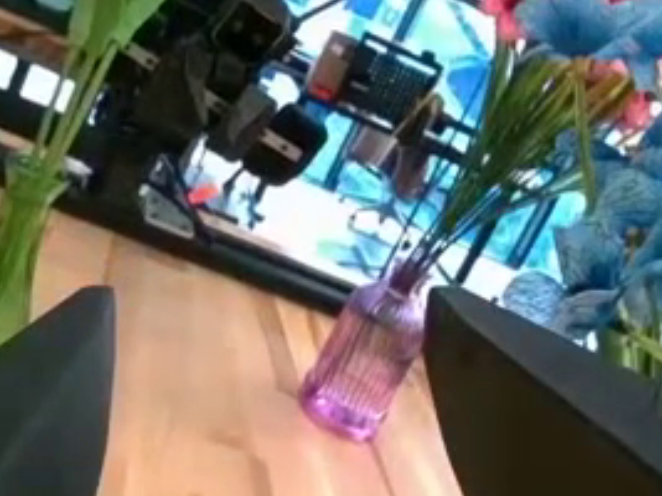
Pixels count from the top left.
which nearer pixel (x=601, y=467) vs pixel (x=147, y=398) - Pixel (x=601, y=467)
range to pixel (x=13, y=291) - 421 mm
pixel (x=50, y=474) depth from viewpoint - 74 mm
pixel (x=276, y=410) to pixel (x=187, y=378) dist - 66 mm
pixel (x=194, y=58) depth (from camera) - 581 mm
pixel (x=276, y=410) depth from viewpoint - 558 mm
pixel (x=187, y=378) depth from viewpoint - 537 mm
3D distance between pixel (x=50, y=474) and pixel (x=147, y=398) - 426 mm
